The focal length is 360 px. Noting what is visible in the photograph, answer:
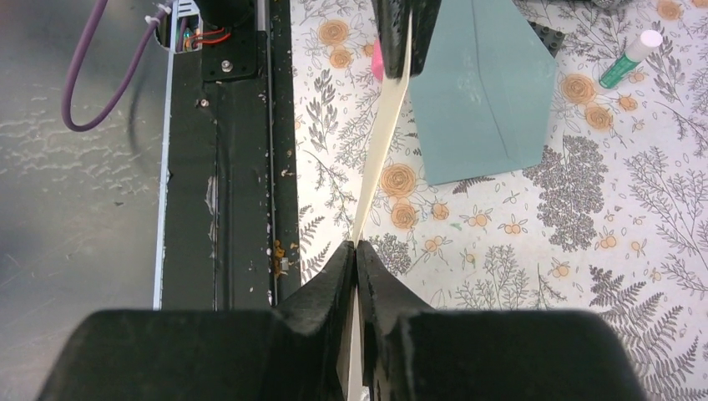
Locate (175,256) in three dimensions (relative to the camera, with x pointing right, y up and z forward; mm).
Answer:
(-199, -57, 394)

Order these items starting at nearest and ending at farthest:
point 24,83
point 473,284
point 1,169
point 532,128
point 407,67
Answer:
point 407,67 < point 473,284 < point 532,128 < point 1,169 < point 24,83

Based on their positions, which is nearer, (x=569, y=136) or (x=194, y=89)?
(x=569, y=136)

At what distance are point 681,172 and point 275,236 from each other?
445mm

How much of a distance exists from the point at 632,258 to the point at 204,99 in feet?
1.671

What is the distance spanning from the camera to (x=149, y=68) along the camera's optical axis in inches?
18.28

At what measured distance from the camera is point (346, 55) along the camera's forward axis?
0.450 meters

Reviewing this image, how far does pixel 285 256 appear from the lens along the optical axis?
1.300ft

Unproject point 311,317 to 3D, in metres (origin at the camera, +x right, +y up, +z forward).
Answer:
(-0.009, -0.023, 0.073)

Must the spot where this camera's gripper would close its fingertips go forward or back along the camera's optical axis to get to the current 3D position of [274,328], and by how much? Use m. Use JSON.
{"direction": "back", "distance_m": 0.108}

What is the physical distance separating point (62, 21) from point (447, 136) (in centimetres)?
54.8

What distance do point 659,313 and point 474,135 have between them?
0.251 meters

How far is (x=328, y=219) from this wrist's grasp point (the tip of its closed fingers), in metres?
0.250

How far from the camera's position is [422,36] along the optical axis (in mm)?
117

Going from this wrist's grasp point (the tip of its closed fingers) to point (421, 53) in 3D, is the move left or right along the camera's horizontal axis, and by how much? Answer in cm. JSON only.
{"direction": "right", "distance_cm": 2.2}

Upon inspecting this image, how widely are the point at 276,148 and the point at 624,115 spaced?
39.9 centimetres

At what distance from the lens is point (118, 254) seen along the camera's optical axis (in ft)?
1.313

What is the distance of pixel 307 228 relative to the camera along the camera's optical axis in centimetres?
39.6

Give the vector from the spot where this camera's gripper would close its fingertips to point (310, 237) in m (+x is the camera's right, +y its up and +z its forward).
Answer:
(-0.051, -0.018, 0.244)

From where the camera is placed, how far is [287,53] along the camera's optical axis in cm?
46.2

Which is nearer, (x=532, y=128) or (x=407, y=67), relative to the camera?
(x=407, y=67)

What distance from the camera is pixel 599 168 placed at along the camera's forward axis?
1.281ft

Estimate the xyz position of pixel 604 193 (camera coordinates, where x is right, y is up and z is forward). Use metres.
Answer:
(0.265, 0.012, 0.383)

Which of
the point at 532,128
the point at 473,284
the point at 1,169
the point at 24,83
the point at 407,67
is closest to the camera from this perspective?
the point at 407,67

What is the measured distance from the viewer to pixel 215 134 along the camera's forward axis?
43.0 cm

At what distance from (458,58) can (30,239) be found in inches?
20.88

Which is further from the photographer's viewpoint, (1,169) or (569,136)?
(1,169)
